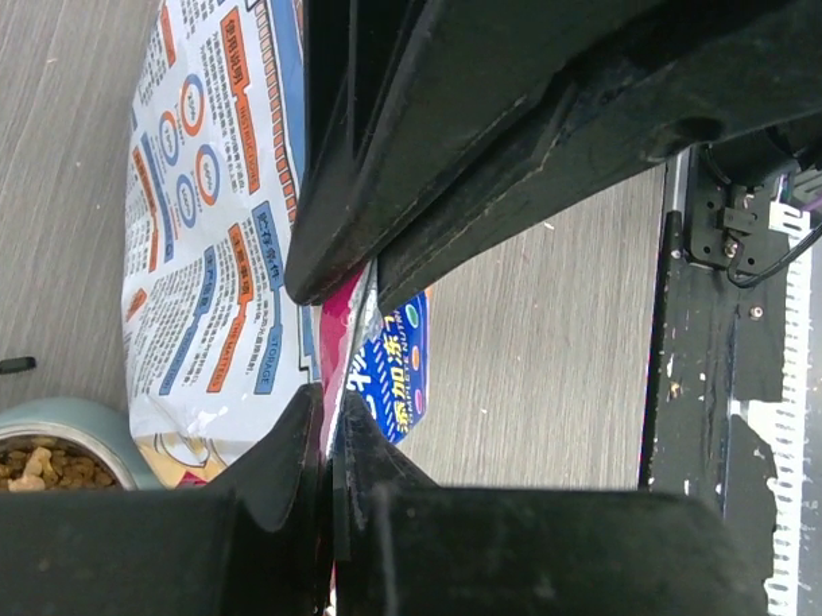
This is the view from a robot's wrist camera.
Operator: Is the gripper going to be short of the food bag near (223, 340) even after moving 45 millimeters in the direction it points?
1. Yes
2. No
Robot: 1. Yes
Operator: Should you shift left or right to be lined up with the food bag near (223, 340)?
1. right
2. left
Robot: 2. left
